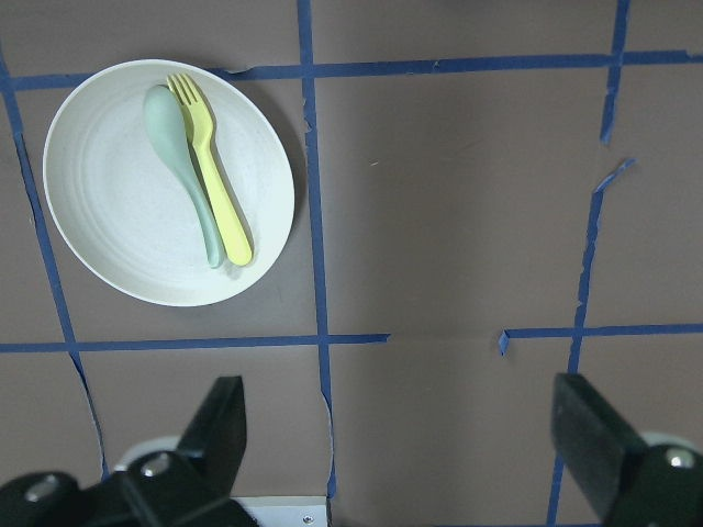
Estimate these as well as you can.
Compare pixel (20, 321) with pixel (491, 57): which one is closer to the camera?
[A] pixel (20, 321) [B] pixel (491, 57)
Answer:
B
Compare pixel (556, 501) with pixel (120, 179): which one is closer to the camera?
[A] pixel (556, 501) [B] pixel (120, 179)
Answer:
B
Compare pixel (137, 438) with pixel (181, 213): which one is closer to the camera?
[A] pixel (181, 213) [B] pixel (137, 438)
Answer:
A
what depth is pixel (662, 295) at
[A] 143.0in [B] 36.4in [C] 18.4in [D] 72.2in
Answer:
C
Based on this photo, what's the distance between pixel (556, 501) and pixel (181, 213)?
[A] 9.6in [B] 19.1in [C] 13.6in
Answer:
B
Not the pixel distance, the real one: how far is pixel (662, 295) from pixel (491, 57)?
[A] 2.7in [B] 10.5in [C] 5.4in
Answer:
B
